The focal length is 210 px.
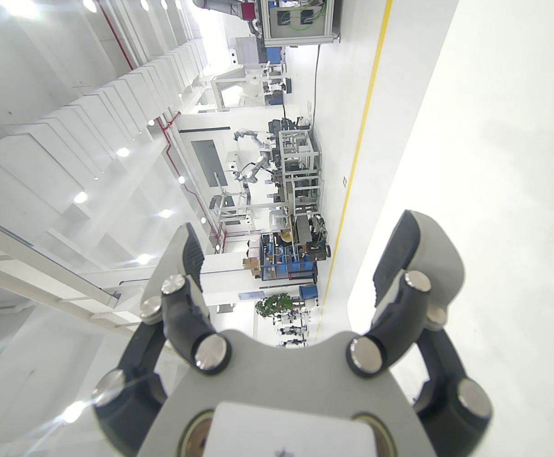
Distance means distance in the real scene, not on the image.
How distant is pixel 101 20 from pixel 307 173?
15.093ft

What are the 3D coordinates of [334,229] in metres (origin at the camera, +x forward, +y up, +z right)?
(3.609, -0.001, 1.049)

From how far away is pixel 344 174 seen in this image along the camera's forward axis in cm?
270.5

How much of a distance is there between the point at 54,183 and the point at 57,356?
11.151 feet

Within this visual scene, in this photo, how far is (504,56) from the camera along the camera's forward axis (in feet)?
0.52

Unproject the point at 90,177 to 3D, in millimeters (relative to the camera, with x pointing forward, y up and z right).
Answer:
(3724, 917, -3250)

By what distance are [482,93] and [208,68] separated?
7508mm

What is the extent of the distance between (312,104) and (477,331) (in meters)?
4.36

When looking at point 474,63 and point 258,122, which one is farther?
point 258,122

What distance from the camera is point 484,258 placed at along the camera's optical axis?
21.7 cm

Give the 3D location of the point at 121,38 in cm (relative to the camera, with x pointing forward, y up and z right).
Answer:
(378.9, 368.1, -298.7)

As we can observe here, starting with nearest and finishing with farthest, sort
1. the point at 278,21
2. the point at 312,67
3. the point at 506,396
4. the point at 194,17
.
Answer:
the point at 506,396 → the point at 278,21 → the point at 312,67 → the point at 194,17

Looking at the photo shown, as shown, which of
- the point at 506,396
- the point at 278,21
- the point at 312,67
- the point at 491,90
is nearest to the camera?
the point at 491,90

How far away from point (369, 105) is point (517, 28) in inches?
80.88

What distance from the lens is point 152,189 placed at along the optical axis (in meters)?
5.46

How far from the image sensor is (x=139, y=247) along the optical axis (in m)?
5.45

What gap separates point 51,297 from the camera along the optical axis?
4.58m

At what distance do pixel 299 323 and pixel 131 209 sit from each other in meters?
5.85

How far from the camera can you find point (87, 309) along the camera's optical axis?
536.5 centimetres

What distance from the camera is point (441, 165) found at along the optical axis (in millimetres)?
254

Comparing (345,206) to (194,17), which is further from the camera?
(194,17)

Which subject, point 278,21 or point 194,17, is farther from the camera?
point 194,17

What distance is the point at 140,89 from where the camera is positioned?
3838 millimetres
